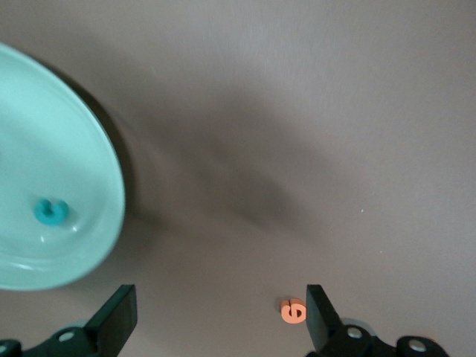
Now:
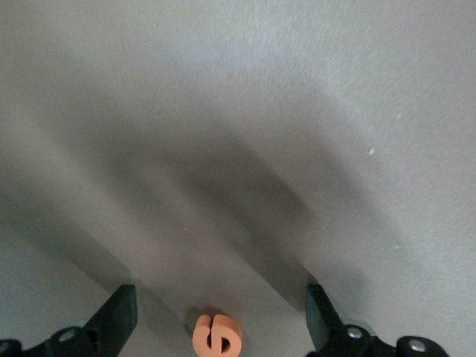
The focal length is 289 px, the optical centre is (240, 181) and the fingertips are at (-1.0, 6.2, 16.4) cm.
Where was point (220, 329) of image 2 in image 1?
[295, 306]
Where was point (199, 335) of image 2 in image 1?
[285, 310]
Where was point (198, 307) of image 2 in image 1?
[281, 296]
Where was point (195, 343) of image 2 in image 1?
[282, 315]
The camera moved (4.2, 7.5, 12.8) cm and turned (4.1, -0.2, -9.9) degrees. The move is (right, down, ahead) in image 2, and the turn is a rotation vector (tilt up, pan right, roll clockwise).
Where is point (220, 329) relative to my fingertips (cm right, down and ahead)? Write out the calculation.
Match in image 1: (295, 306)
Lens distortion: small
Corrected for the turn = (295, 306) rotated by (-4.1, 0.2, 9.9) degrees = (273, 339)
Disparity in x = 273 - 220 = 53 px
Pixels from centre = 273 - 240 = 33 px
Depth = (focal length * move right - pixels from centre * move ahead) / disparity = (289 * 4.2 - 33 * 12.8) / 53 = (1213.8 - 422.4) / 53 = 791.4 / 53 = 14.9 cm
Right of the camera = (x - centre x) * depth / focal length = (220 - 240) * 14.9 / 289 = -1.0 cm
Down from the camera = (y - centre y) * depth / focal length = (329 - 181) * 14.9 / 289 = 7.6 cm
Offset = (right, down, depth) - fingertips = (-1.0, 7.6, 14.9) - (-1.0, 6.2, 16.4) = (0.0, 1.4, -1.5) cm
Between the fingers? maybe
